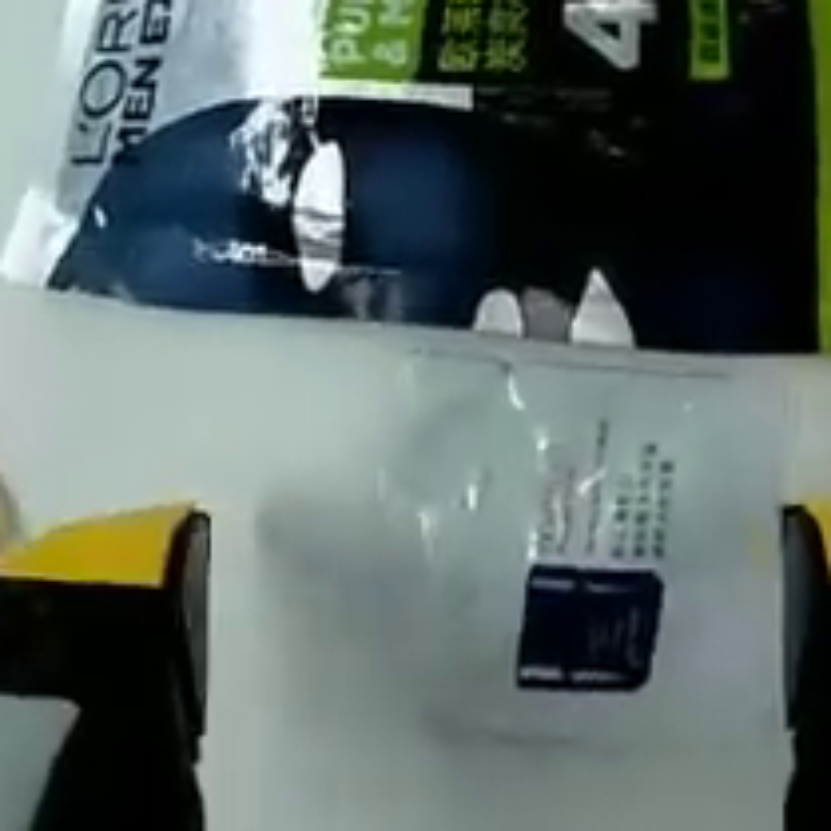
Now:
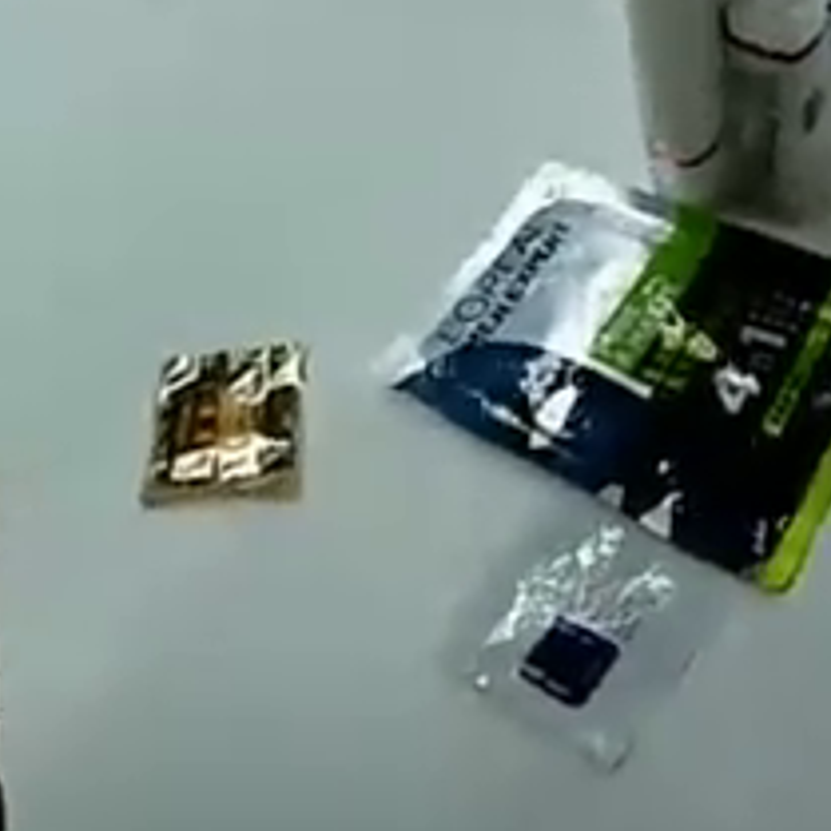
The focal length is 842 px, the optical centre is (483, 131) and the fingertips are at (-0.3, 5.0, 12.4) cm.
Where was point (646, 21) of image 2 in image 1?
out of view
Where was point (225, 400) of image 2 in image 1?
out of view
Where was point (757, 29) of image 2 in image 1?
out of view
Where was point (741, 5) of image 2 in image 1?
out of view
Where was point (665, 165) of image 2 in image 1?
out of view
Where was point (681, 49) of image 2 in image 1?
out of view
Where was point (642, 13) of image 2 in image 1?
out of view
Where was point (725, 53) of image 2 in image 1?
out of view
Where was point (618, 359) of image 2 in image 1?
[383, 60]
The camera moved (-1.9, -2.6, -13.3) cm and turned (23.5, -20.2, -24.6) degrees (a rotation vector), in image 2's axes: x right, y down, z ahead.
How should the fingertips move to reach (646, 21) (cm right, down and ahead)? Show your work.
Match in image 1: out of view, so can't triangulate
Estimated depth ≈ 25.4 cm
Right of the camera = (x - centre x) * depth / focal length = (646 - 483) * 25.4 / 842 = 4.9 cm
Down from the camera = (y - centre y) * depth / focal length = (21 - 131) * 25.4 / 842 = -3.3 cm
Offset = (right, down, depth) - fingertips = (4.9, -3.3, 25.4) - (-0.3, 5.0, 12.4) = (5.2, -8.3, 13.0) cm
Between the fingers? no
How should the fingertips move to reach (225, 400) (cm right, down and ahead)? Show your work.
Match in image 1: out of view, so can't triangulate
Estimated depth ≈ 29.5 cm
Right of the camera ≈ -9.7 cm
Down from the camera ≈ 10.1 cm
Offset = (right, down, depth) - fingertips = (-9.7, 10.1, 29.5) - (-0.3, 5.0, 12.4) = (-9.4, 5.1, 17.1) cm
Between the fingers? no
